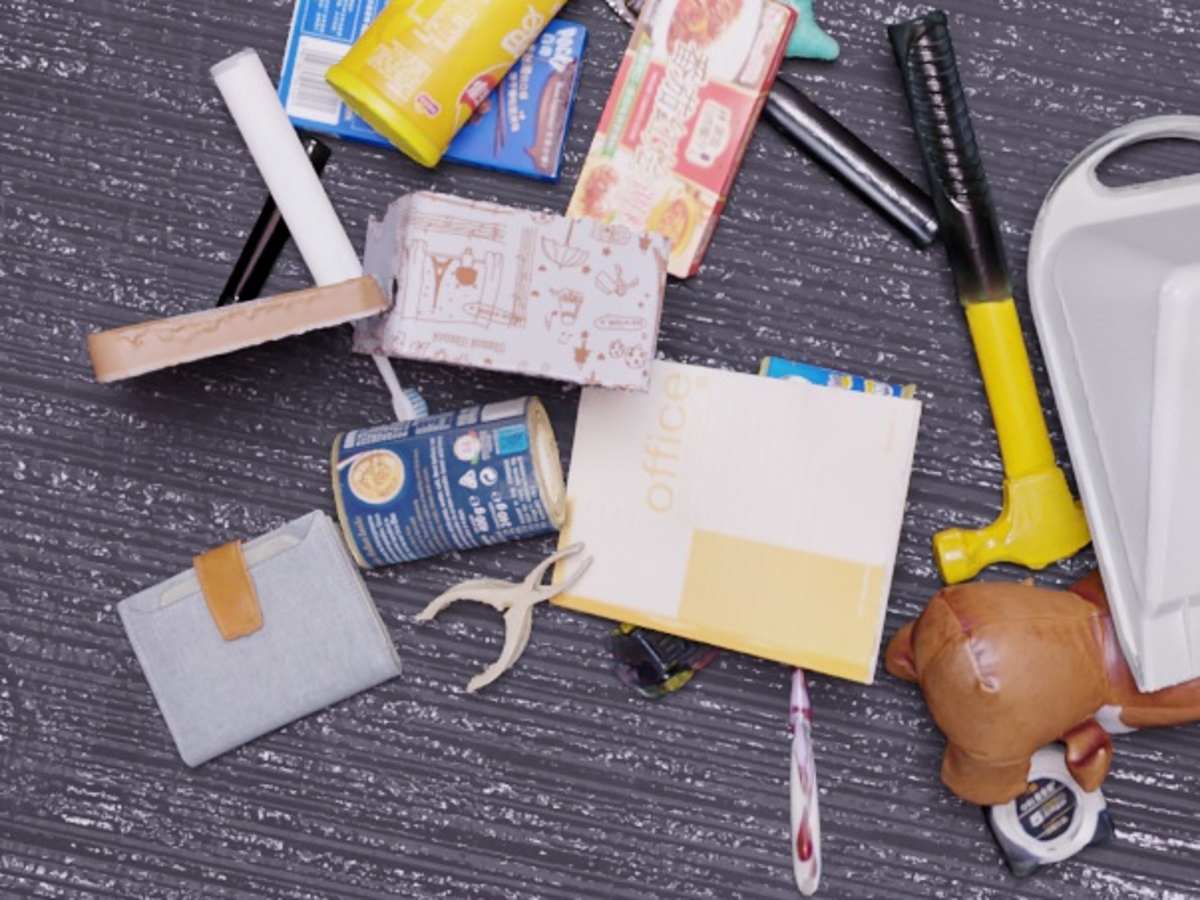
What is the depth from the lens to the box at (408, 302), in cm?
89.4
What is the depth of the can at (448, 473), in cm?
98.0
